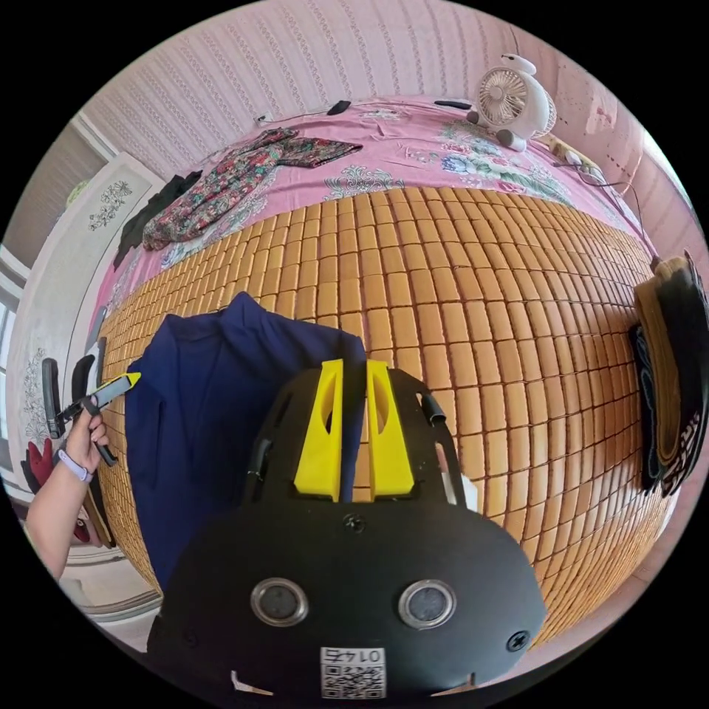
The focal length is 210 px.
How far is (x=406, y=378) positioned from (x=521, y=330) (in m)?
0.130

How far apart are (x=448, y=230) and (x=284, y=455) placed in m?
0.240

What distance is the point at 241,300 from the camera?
17.9cm

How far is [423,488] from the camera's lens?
5.6 cm

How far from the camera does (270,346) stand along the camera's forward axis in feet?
0.561

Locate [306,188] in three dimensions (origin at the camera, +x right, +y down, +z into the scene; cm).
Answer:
(-7.6, -26.6, 24.7)

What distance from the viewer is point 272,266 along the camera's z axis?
211 millimetres

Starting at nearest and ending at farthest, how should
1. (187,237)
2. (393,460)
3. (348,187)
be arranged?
1. (393,460)
2. (348,187)
3. (187,237)

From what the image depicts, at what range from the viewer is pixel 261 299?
0.201 metres

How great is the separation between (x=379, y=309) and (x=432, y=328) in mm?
47

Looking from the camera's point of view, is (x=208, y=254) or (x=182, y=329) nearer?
(x=182, y=329)

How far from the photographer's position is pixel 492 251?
16.5 cm

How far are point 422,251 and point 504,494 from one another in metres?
0.224

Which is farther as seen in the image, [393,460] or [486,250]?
[486,250]

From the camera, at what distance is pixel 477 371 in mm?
143

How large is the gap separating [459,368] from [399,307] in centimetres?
6.9

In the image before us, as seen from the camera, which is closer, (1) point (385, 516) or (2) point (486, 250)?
(1) point (385, 516)

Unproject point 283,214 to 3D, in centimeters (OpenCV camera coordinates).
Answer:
(-10.0, -20.5, 23.6)

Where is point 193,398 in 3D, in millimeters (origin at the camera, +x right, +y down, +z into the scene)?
(-178, 39, 185)

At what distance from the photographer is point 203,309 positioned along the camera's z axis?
221mm

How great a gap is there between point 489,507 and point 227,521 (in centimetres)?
17.0

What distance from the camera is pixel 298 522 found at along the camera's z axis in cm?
4.4

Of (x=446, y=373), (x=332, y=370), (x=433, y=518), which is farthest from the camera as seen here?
(x=446, y=373)
